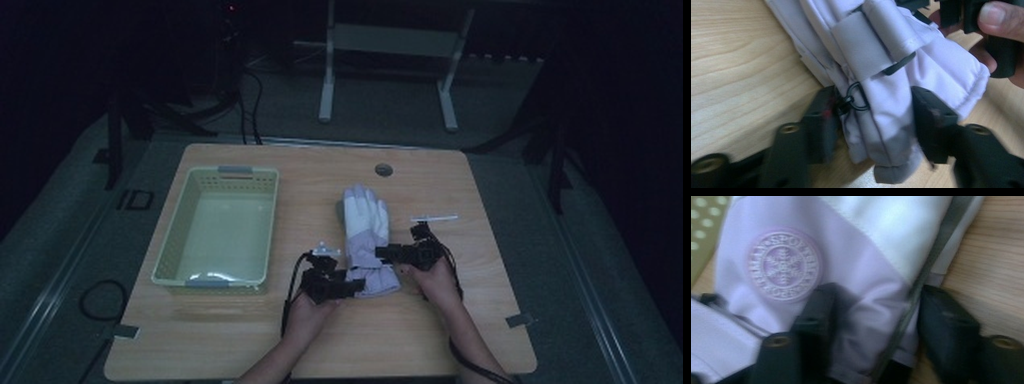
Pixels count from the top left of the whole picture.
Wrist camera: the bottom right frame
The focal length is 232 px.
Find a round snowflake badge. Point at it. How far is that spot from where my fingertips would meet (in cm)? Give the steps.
Where the fingertips would meet: pixel (872, 306), depth ~ 11.2 cm
Round snowflake badge: pixel (784, 267), depth ~ 10.0 cm
Ahead = object depth - fingertip depth = 10.0 - 11.2 = -1.2 cm
Right of the fingertips ~ -3.9 cm
Down from the fingertips ~ -1.8 cm
Total distance = sqrt(ahead**2 + right**2 + down**2) = sqrt((-1.2)**2 + (-3.9)**2 + (-1.8)**2) = 4.5 cm
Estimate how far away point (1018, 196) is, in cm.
11.3
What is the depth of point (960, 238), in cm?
11.0
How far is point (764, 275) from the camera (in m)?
0.10
